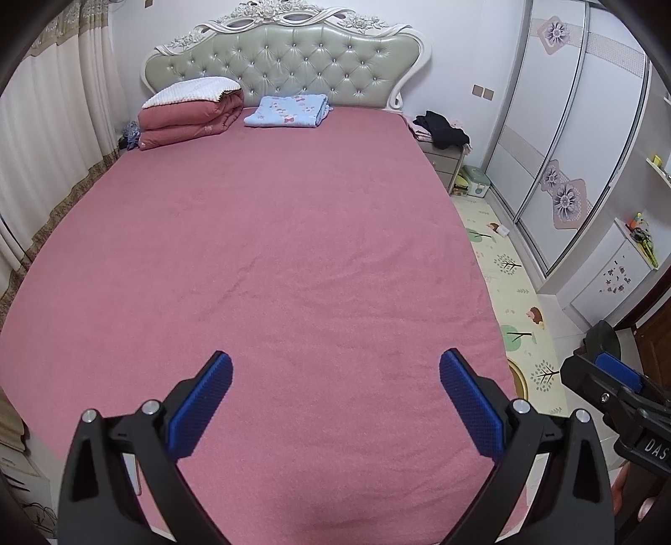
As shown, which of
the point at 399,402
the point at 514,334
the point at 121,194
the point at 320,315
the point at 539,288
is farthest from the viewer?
the point at 539,288

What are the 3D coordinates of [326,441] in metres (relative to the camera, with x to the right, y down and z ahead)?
(-0.016, 0.272, 0.377)

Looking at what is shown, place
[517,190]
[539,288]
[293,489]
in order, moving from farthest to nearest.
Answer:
[517,190] → [539,288] → [293,489]

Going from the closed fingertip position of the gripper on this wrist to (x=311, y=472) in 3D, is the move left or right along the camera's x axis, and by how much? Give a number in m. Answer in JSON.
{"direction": "left", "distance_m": 0.040}

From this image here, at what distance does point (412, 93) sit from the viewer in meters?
1.435

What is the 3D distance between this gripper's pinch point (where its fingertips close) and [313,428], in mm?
342

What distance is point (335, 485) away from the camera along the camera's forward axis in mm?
329

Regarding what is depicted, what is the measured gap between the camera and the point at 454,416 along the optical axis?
1.339 ft

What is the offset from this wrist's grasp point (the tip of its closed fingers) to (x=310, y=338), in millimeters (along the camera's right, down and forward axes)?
(-51, 77, 369)

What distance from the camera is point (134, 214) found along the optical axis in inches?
28.40

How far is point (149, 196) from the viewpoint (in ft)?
2.601

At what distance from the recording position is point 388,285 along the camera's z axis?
588 millimetres

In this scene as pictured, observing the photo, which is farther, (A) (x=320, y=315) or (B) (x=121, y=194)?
(B) (x=121, y=194)

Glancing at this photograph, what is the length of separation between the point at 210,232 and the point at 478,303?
750mm

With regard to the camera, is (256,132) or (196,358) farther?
(256,132)

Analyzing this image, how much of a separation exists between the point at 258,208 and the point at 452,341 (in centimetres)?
64.2

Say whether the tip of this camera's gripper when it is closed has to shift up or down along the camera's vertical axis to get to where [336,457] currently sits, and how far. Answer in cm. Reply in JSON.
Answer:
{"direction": "down", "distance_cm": 26.1}

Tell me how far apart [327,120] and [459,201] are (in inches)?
45.01

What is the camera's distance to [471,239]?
4.855ft

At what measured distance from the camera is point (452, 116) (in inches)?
60.69

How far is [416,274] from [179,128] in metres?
1.467

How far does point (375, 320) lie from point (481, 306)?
0.944 feet

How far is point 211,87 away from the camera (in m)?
1.008

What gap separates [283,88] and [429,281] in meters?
1.582

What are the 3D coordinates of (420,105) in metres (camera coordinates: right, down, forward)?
(0.619, -1.292, 1.508)

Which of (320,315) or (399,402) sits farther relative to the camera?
(320,315)

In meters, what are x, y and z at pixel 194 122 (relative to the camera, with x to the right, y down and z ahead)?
(-0.787, -0.886, 1.081)
